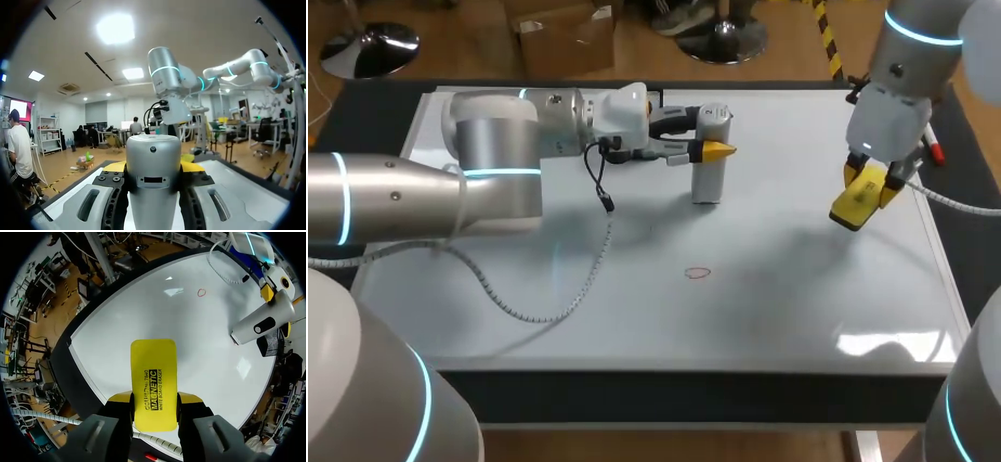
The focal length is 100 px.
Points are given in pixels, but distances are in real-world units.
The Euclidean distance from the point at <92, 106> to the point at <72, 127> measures 1.67 metres.
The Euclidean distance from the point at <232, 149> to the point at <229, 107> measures 3.57 metres.
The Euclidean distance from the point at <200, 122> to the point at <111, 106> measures 4.32 metres.
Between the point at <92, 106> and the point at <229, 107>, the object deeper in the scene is the point at <92, 106>.
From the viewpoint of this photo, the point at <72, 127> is 3.89 metres away.
